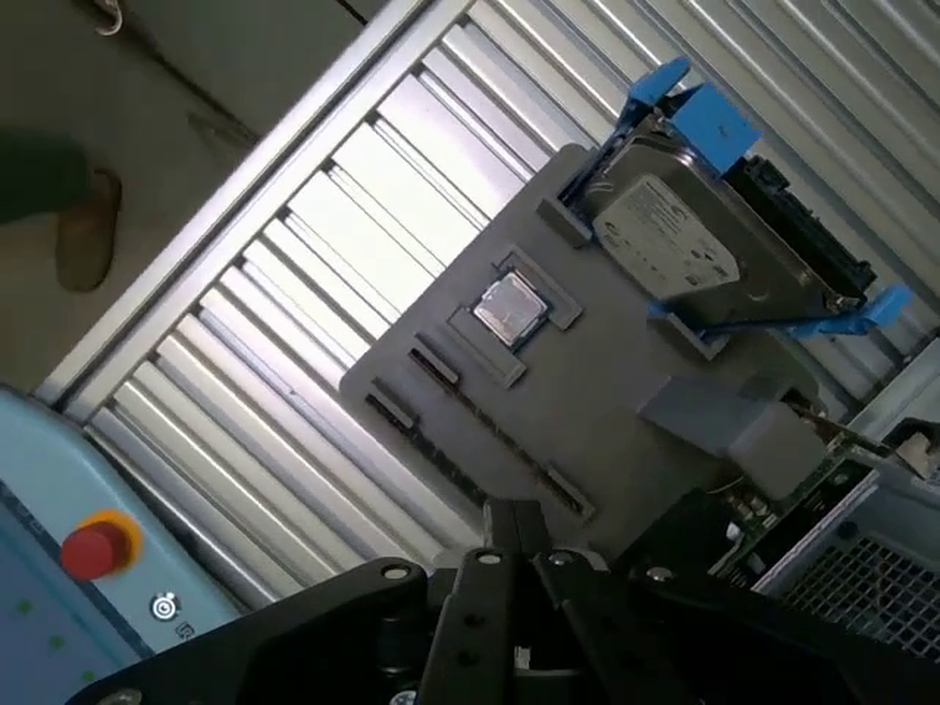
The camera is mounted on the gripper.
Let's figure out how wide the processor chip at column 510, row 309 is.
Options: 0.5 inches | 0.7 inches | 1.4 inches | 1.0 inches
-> 1.4 inches
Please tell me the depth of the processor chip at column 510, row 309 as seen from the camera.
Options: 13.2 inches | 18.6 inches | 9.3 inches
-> 13.2 inches
